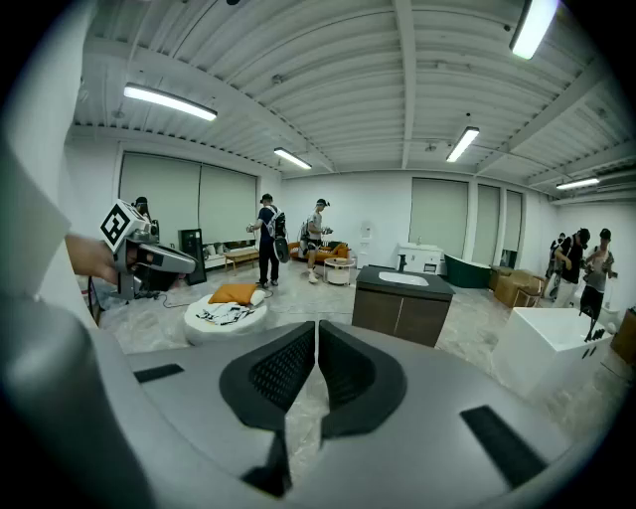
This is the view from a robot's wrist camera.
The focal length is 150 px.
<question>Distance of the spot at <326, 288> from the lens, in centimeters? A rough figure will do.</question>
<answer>approximately 272 cm</answer>
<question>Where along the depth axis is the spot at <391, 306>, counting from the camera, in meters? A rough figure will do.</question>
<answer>approximately 1.10 m</answer>
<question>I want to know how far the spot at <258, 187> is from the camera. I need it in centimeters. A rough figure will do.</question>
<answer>approximately 432 cm</answer>
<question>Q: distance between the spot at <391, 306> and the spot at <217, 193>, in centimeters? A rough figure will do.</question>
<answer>approximately 436 cm</answer>
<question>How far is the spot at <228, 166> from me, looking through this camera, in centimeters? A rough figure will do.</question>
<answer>approximately 316 cm</answer>
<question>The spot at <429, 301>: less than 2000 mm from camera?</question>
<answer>yes</answer>
